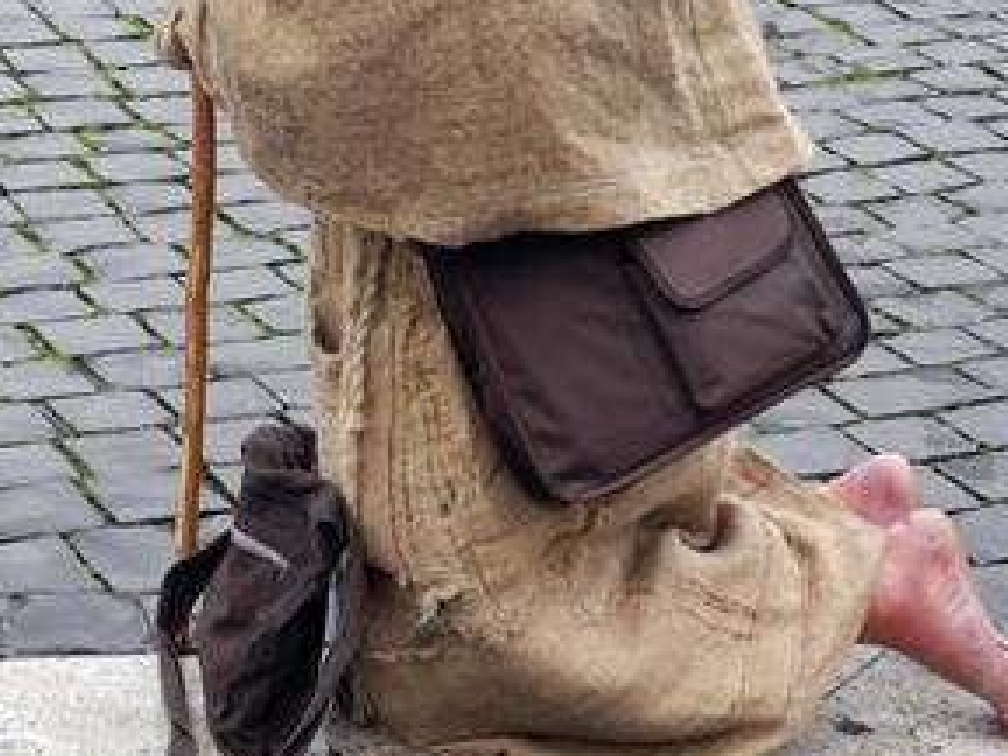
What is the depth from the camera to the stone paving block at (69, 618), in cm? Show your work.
Opposite edges: (6, 624), (149, 621)
Physical size across the line of sight ≈ 16.4 cm
Size in the image = √((149 − 6)² + (624 − 621)²) = 143 px
Focal length ≈ 3770 px
Depth = focal length × physical size / size in the image = 3770 × 16.4 / 143 = 432.4 cm
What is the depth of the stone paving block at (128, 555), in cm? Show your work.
Opposite edges: (72, 542), (172, 542)
Physical size across the line of sight ≈ 12.1 cm
Size in the image = 172 − 72 = 100 px
Depth = focal length × physical size / size in the image = 3770 × 12.1 / 100 = 456.2 cm
